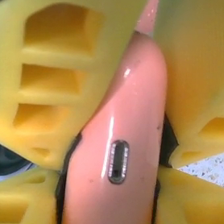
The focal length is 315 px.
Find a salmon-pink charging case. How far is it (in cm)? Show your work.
Pixel: (115, 147)
Opposite edges: (79, 142), (159, 151)
Size in pixels = √((159 - 79)² + (151 - 142)²) = 81 px
Actual size ≈ 1.7 cm
Distance from the camera = focal length × actual size / size in pixels = 315 × 1.7 / 81 = 6.6 cm
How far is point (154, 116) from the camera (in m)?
0.064
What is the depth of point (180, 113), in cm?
7.2
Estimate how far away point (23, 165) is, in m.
0.395
